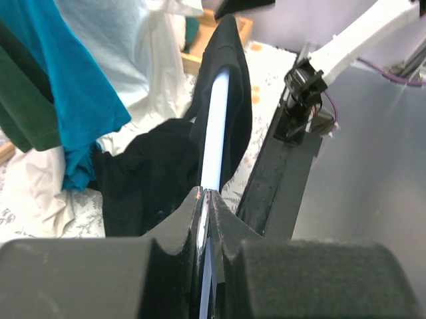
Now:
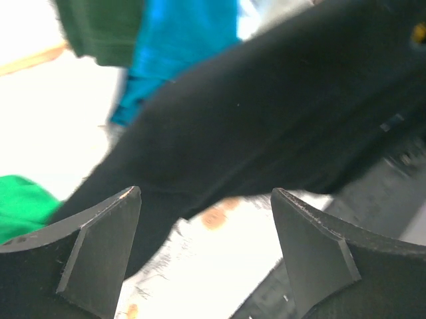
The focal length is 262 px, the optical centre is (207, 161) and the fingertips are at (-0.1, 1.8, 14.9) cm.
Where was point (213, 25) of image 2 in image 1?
[102, 105]
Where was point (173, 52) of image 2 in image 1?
[81, 128]
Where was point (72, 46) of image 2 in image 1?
[16, 146]
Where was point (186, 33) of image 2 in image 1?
[84, 115]
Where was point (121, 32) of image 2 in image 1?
[47, 127]
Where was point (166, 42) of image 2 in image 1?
[74, 124]
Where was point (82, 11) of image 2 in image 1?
[19, 124]
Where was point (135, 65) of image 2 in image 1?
[62, 143]
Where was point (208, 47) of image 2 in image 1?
[104, 118]
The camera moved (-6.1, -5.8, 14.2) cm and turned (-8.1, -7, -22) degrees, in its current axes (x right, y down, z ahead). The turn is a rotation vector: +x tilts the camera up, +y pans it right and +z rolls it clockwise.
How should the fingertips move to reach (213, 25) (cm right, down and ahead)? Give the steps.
In image 1: (102, 105)
Lens distortion: small
With the camera's turn undone = (102, 105) rotated by (8.1, 7, 22) degrees = (168, 38)
Disparity in x = 168 - 213 = -45 px
Pixels from centre = 168 - 207 = -39 px
Depth = (focal length * move right - pixels from centre * move ahead) / disparity = (262 * (-6.1) - (-39) * 14.2) / (-45) = (-1598.2 - (-553.8)) / (-45) = -1044.4 / (-45) = 23.2 cm
Right of the camera: about 0.6 cm
Down from the camera: about -12.2 cm
From the fingertips = (right, down, depth) - fingertips = (0.6, -12.2, 23.2) - (-0.1, 1.8, 14.9) = (0.7, -14.0, 8.3) cm
Between the fingers? no
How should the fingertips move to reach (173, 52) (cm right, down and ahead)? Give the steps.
In image 1: (81, 128)
Lens distortion: small
With the camera's turn undone = (81, 128) rotated by (8.1, 7, 22) degrees = (142, 54)
Disparity in x = 142 - 173 = -31 px
Pixels from centre = 142 - 207 = -65 px
Depth = (focal length * move right - pixels from centre * move ahead) / disparity = (262 * (-6.1) - (-65) * 14.2) / (-31) = (-1598.2 - (-923)) / (-31) = -675.2 / (-31) = 21.8 cm
Right of the camera = (x - centre x) * depth / focal length = (173 - 207) * 21.8 / 262 = -2.8 cm
Down from the camera = (y - centre y) * depth / focal length = (52 - 161) * 21.8 / 262 = -9.1 cm
From the fingertips = (right, down, depth) - fingertips = (-2.8, -9.1, 21.8) - (-0.1, 1.8, 14.9) = (-2.7, -10.9, 6.9) cm
Between the fingers? no
